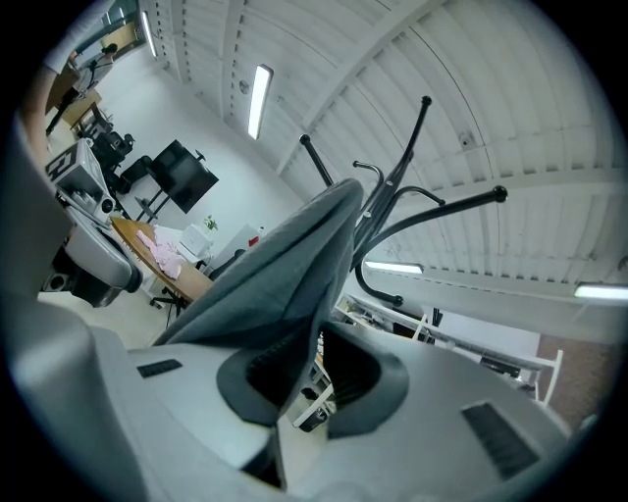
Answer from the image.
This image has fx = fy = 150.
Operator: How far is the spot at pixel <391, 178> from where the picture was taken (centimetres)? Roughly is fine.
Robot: Around 26 centimetres.
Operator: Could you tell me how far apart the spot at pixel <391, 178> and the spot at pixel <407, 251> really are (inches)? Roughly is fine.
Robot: That's roughly 104 inches.
